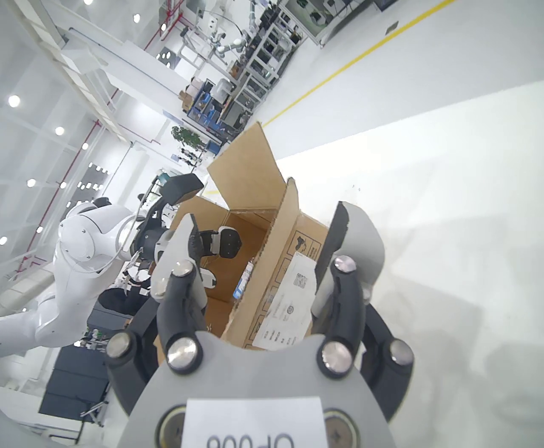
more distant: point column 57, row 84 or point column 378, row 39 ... point column 57, row 84
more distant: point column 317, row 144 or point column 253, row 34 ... point column 253, row 34
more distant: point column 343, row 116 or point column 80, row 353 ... point column 80, row 353
